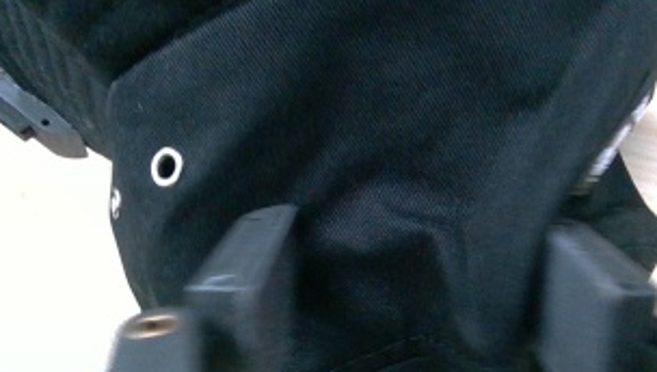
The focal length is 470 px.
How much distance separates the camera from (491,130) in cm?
9.3

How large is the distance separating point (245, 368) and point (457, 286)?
4.4 cm

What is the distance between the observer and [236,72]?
0.095 meters

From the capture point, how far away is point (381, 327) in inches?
4.17

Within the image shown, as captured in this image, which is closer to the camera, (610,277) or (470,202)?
(610,277)

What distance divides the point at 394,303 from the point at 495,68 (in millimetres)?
54

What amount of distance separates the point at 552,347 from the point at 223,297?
0.059 m

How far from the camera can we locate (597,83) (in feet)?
0.284

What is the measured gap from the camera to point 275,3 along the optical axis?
0.091 m

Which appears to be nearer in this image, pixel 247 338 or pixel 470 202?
pixel 247 338

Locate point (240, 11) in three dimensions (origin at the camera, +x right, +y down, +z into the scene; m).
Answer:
(-0.017, -0.033, 0.093)

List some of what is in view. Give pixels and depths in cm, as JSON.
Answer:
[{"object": "metal eyelet", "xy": [165, 165], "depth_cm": 10.5}]

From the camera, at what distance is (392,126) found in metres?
0.095

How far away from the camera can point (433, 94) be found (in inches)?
3.67

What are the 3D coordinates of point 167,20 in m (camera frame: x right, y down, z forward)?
(-0.032, -0.033, 0.098)

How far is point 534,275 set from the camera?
88 millimetres

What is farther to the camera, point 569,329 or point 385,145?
point 385,145
